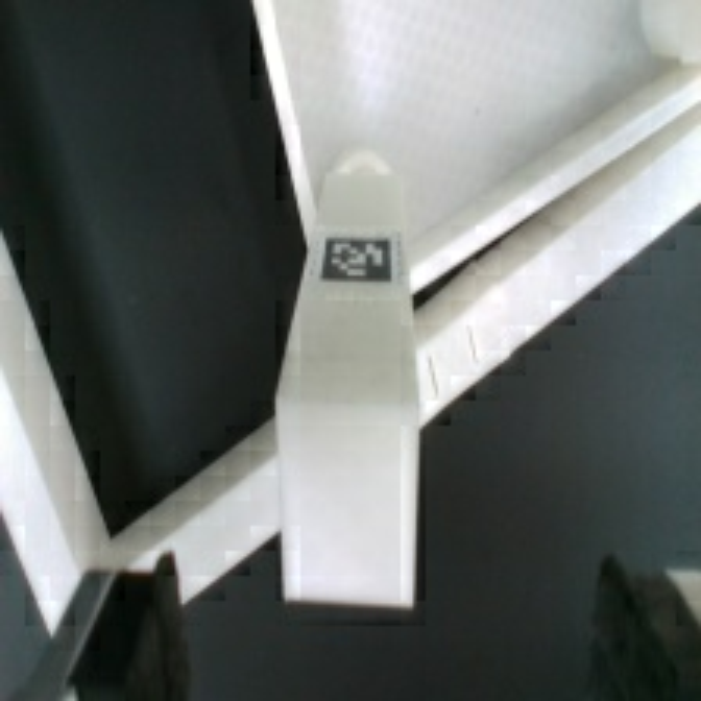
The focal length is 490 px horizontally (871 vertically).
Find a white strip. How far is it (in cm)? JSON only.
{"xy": [436, 251], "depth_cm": 22.1}
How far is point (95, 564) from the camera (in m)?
0.239
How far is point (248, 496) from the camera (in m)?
0.228
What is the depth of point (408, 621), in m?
0.285
